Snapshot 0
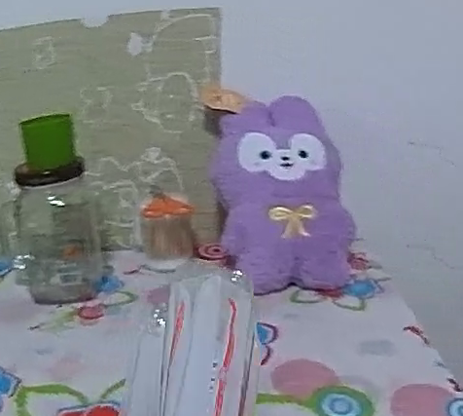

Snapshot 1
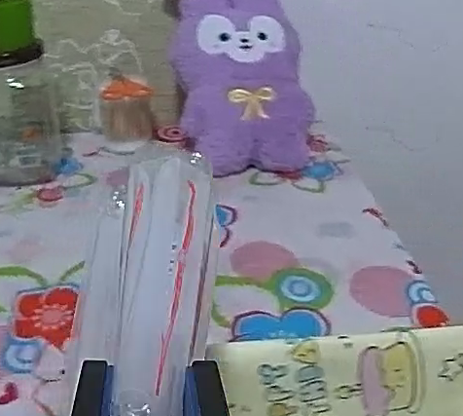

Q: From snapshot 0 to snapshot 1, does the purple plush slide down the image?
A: no
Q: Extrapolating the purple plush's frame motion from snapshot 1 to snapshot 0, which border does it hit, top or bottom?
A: bottom
